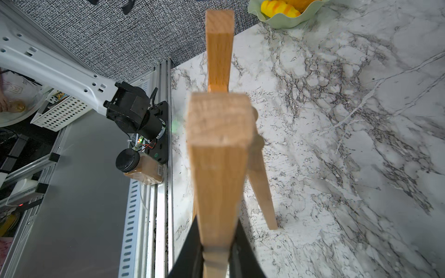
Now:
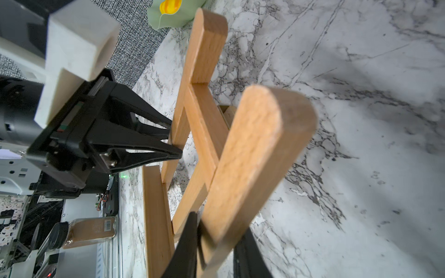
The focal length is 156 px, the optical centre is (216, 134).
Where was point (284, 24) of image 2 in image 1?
[391, 71]
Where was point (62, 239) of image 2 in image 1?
[134, 165]
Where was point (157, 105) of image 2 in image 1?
[234, 83]
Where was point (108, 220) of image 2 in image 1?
[160, 165]
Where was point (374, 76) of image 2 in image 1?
out of view
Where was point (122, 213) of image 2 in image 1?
[174, 164]
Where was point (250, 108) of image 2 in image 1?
moved
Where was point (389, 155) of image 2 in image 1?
out of view
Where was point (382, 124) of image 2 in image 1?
out of view
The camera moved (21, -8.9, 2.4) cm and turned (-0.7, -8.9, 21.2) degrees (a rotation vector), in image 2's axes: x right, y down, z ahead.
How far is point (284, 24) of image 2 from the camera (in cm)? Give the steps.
Match in image 1: (391, 71)
Lens distortion: small, but non-square pixels can throw off triangulation
Depth ≈ 21.3 cm
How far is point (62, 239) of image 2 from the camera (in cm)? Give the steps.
Match in image 1: (134, 165)
Lens distortion: small, but non-square pixels can throw off triangulation
Depth ≈ 29.9 cm
